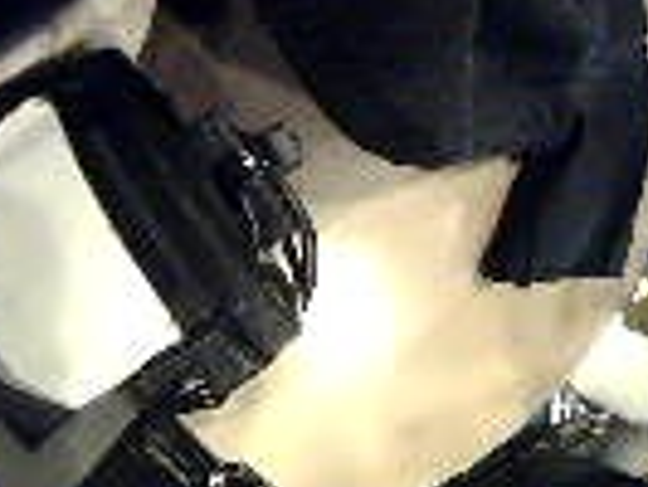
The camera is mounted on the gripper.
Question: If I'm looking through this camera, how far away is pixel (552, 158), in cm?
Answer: 19.7 centimeters

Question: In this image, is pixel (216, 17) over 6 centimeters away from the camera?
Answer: yes

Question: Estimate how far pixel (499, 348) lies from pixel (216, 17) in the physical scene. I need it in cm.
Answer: 24.3 centimeters

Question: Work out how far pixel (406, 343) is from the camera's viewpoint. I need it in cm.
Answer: 19.4 centimeters

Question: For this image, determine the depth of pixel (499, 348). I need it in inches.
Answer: 8.8 inches

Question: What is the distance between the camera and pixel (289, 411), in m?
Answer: 0.178 meters

